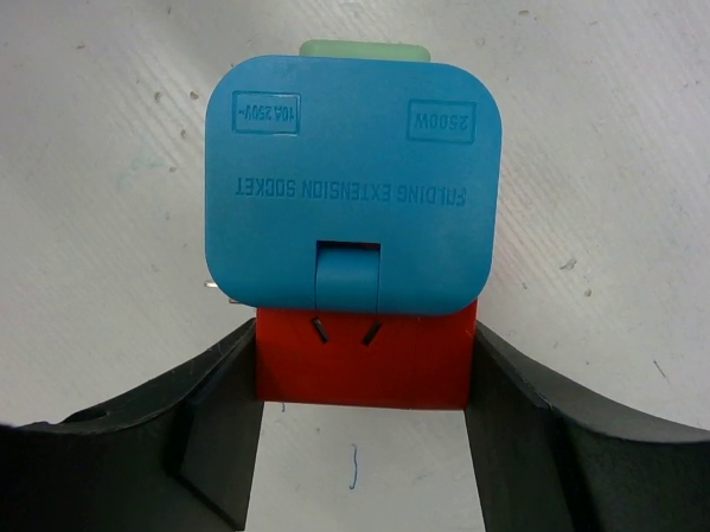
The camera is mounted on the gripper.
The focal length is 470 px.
- the point at (397, 467) to the point at (203, 345) straight line (centimetres): 10.8
- the point at (272, 204) or the point at (397, 467) farther away: point at (397, 467)
- the point at (287, 172) depth value (centimetres): 10.1
